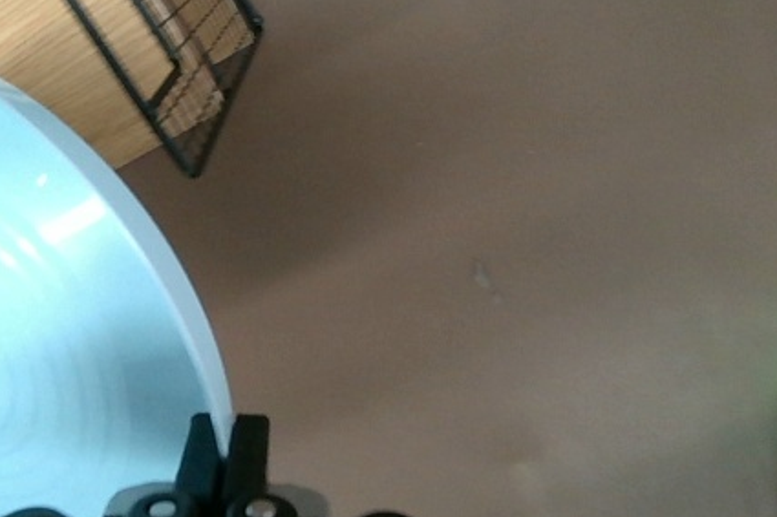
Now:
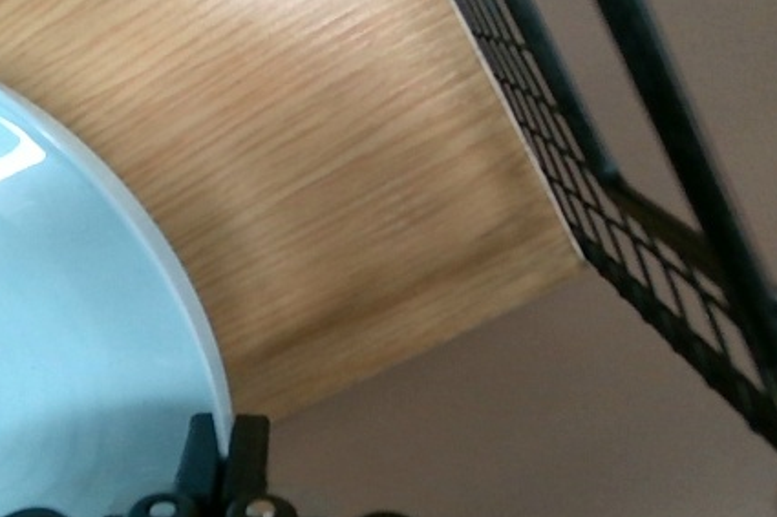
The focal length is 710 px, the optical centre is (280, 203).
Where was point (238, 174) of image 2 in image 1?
[40, 59]
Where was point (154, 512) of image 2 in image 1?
on the gripper
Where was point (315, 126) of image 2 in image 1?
[76, 34]
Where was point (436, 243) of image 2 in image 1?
[146, 95]
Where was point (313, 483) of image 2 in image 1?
hidden
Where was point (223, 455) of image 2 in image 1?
on the gripper
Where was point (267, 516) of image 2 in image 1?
on the gripper
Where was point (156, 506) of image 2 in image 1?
on the gripper
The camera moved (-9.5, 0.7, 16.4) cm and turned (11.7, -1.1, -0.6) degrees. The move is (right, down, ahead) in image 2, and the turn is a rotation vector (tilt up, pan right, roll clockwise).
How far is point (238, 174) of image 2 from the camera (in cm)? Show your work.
Match in image 1: (40, 59)
Lens distortion: small
Corrected for the turn = (40, 59) rotated by (-11.7, 1.1, 0.6) degrees = (61, 204)
Shift in x = 61 - 238 = -177 px
Pixels from centre = 61 - 280 = -219 px
Depth = (focal length * move right - pixels from centre * move ahead) / shift = (710 * (-9.5) - (-219) * 16.4) / (-177) = (-6745 - (-3591.6)) / (-177) = -3153.4 / (-177) = 17.8 cm
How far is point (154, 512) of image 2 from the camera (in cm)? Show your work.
Match in image 1: it moves with the camera, so can't triangulate
Depth ≈ 11.6 cm
